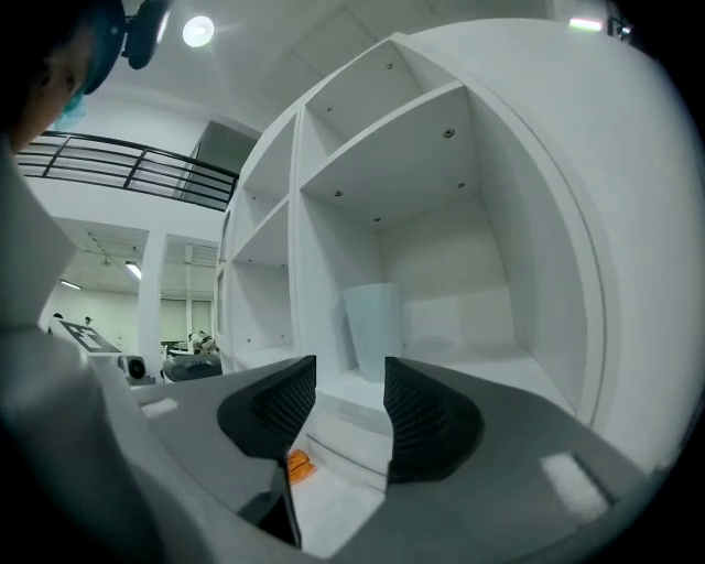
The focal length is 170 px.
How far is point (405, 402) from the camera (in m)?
0.07
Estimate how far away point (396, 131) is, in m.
0.15
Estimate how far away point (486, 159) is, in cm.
15.0
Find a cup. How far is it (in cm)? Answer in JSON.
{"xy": [375, 321], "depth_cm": 19.5}
